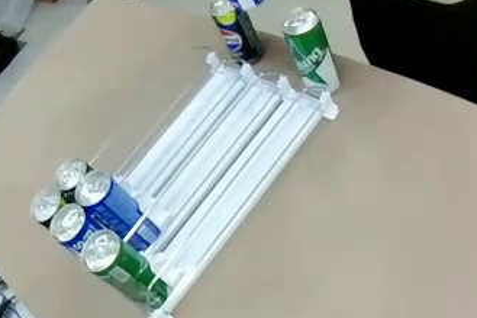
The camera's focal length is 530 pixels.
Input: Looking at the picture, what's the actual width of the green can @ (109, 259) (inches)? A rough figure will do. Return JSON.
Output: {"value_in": 2}
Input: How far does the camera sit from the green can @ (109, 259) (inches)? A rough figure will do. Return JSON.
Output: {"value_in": 23}
